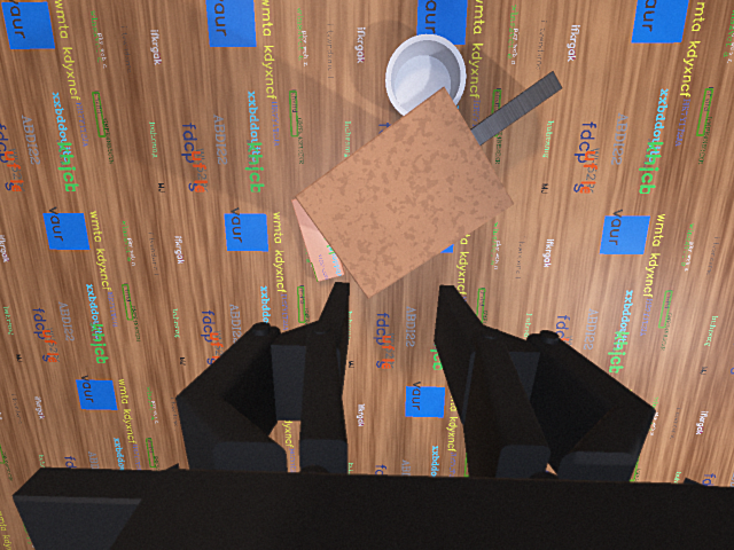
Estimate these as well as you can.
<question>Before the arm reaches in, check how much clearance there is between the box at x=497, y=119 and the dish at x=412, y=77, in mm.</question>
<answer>Around 20 mm.</answer>
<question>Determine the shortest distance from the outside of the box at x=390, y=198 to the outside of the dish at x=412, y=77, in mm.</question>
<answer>Around 9 mm.</answer>
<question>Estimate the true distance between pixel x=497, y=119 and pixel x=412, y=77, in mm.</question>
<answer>Around 81 mm.</answer>
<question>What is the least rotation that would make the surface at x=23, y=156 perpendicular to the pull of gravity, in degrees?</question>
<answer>Around 0 degrees.</answer>
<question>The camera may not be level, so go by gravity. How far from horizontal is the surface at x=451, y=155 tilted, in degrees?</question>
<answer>Around 0 degrees.</answer>
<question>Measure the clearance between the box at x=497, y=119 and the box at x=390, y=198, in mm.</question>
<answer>Around 24 mm.</answer>
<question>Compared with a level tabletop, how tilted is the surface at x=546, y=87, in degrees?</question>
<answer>Around 0 degrees.</answer>
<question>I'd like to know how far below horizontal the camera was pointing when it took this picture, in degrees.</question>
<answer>Around 77 degrees.</answer>
